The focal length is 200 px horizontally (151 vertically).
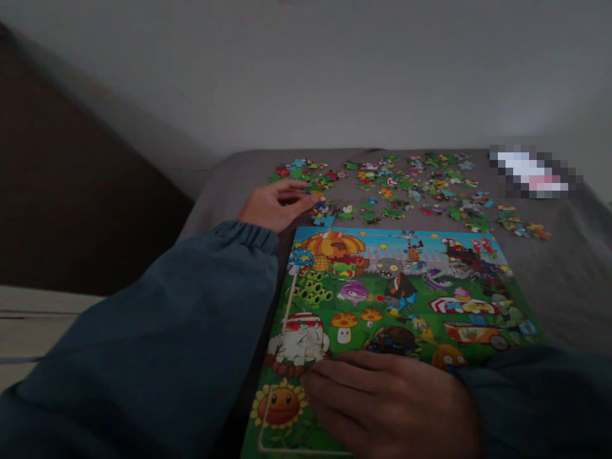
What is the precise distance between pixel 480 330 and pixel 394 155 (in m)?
0.416

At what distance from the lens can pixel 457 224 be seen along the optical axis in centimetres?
29.0

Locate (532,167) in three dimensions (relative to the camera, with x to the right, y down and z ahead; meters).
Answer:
(0.429, -0.159, 0.323)

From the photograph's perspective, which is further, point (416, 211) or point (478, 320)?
point (416, 211)

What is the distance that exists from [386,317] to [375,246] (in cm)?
11.7

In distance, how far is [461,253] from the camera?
0.259 metres

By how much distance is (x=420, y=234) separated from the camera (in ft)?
0.941

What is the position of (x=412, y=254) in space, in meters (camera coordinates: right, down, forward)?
(0.149, 0.047, 0.268)

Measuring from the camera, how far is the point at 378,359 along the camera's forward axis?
16.2cm

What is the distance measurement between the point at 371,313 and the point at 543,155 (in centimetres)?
49.0

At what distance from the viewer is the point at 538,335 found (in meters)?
0.183

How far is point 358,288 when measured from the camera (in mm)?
245

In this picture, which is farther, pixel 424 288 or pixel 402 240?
pixel 402 240

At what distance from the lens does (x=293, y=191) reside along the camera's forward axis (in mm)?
295

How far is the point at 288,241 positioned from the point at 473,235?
10.98 inches

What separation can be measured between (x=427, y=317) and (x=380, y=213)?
0.658ft

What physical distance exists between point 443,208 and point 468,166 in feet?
0.545

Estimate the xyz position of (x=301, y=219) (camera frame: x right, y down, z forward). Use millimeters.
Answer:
(-5, -22, 326)

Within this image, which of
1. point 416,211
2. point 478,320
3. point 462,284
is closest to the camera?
point 478,320

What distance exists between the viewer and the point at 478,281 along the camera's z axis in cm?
23.1

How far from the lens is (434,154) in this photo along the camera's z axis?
39.3cm

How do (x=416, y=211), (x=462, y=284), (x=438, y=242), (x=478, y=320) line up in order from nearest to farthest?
(x=478, y=320), (x=462, y=284), (x=438, y=242), (x=416, y=211)
